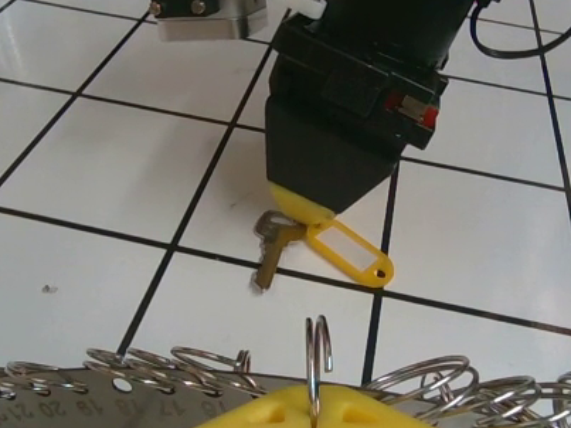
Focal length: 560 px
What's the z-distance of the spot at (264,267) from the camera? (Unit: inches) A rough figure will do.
10 in
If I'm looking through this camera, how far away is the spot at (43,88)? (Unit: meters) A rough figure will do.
0.35 m
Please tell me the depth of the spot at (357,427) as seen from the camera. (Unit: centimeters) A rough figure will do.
8 cm
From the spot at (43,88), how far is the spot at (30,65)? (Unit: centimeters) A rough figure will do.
3 cm
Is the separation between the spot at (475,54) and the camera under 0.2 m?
no
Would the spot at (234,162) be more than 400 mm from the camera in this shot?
no
